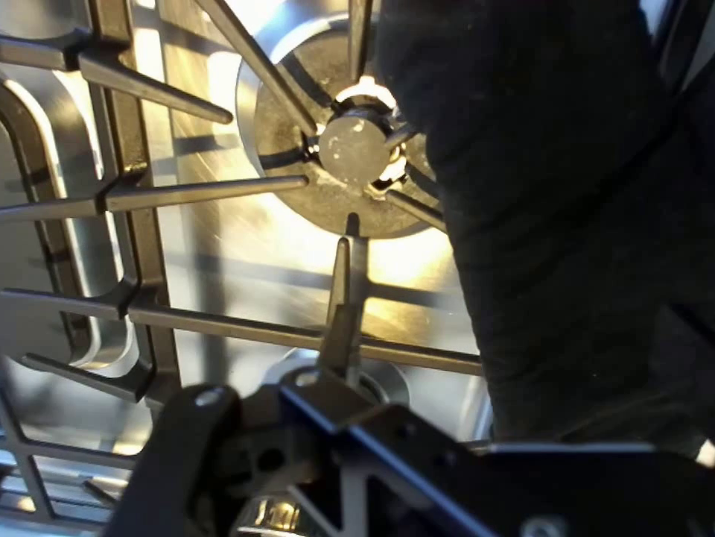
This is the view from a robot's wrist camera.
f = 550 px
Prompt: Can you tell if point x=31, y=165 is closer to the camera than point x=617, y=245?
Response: No.

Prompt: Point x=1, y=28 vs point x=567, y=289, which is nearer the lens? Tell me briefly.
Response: It's point x=567, y=289.

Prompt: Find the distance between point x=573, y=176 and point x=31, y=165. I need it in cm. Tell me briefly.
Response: Roughly 33.5 centimetres in a straight line.

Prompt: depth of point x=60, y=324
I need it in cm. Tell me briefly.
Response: The depth is 41.4 centimetres.

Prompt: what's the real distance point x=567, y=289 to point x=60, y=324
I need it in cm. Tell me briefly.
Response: About 35.5 centimetres, straight-line.

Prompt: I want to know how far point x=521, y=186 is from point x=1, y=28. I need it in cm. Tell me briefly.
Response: They're about 32.8 centimetres apart.

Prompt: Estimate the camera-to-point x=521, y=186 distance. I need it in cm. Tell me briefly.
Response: 21.2 centimetres, roughly.

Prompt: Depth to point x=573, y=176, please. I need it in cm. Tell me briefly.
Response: 21.3 centimetres, roughly.

